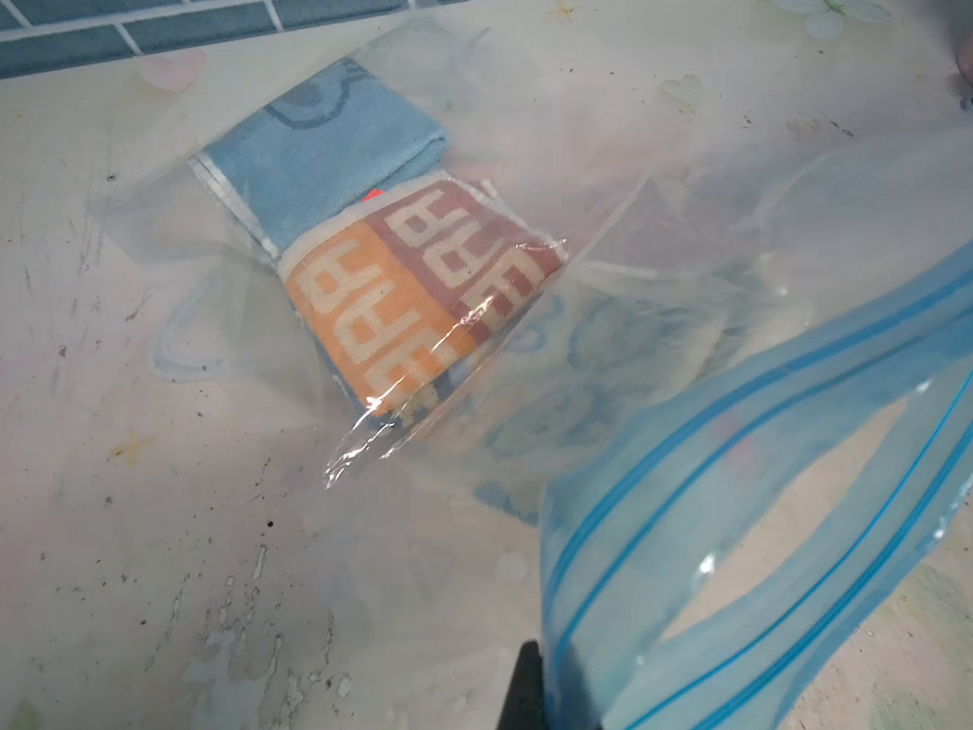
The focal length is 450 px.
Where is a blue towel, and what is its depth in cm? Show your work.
Pixel: (340, 139)
Edge pixels: (231, 210), (407, 100)
Apparent span = √((407 - 231)² + (210 - 100)²) = 208 px
Real span ≈ 14.0 cm
Depth = focal length · real span / apparent span = 450 · 14.0 / 208 = 30.3 cm
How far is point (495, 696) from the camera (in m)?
0.22
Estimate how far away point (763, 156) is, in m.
0.35
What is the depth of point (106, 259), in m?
0.30
